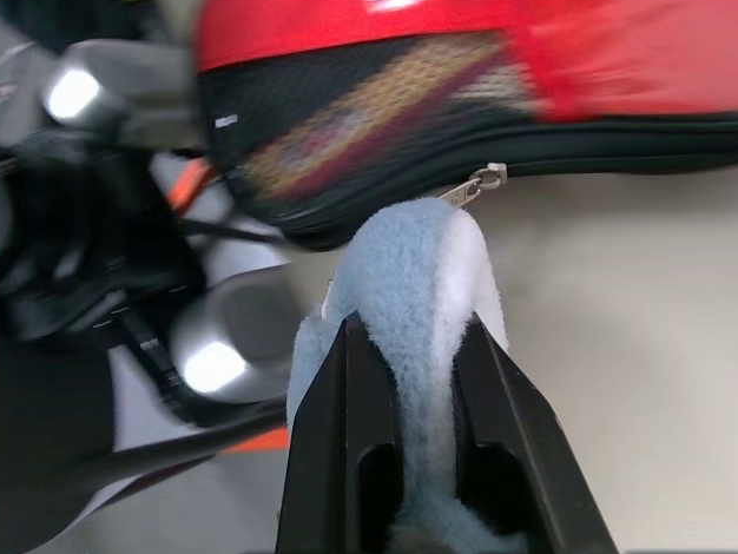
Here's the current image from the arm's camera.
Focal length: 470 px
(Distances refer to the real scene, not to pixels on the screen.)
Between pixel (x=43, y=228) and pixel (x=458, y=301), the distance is 11.5 inches.
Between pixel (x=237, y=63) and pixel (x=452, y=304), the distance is 6.0 inches.
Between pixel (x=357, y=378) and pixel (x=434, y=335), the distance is 0.5 inches.
